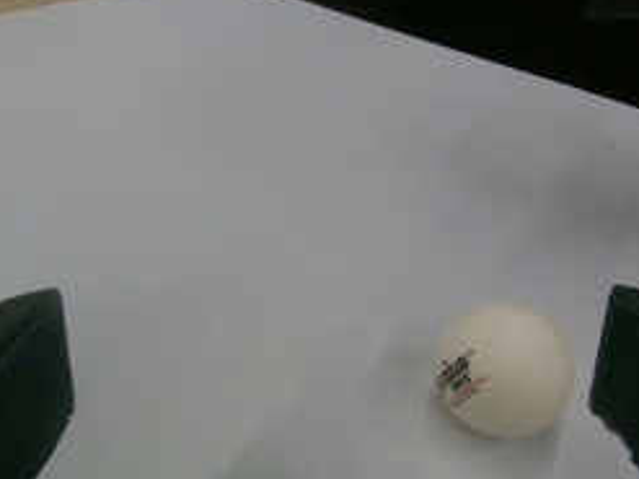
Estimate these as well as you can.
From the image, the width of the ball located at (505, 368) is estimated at 3.8 cm.
